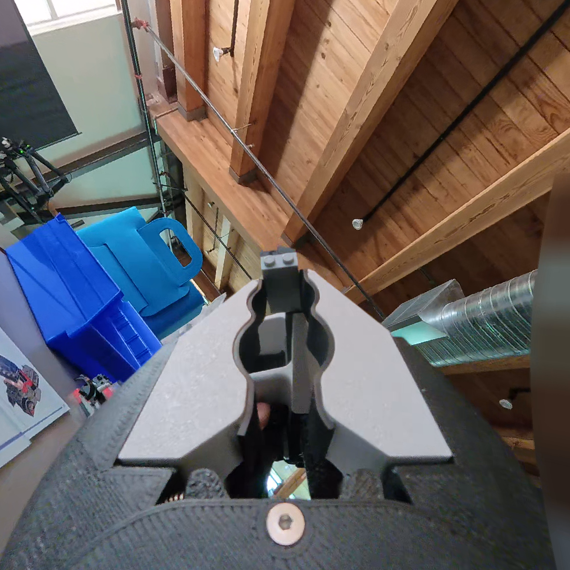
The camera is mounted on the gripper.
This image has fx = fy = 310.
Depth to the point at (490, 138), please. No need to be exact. 2.3 m
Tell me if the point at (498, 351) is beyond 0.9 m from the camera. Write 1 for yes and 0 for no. 1
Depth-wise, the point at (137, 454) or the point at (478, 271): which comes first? The point at (137, 454)
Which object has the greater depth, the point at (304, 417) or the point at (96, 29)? The point at (96, 29)
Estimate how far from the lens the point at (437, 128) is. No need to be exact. 2.5 m
